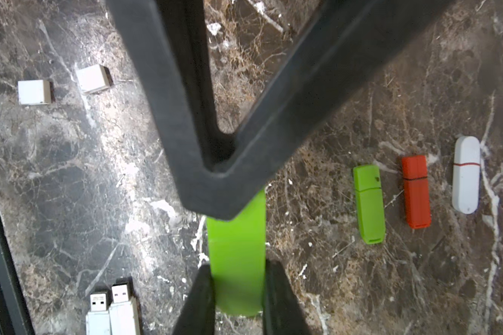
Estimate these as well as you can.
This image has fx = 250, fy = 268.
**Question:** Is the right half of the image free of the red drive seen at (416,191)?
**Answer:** No

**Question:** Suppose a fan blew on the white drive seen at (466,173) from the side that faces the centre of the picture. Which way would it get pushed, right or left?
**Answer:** Right

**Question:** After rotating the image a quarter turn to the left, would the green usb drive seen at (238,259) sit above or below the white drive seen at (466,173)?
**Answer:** Below

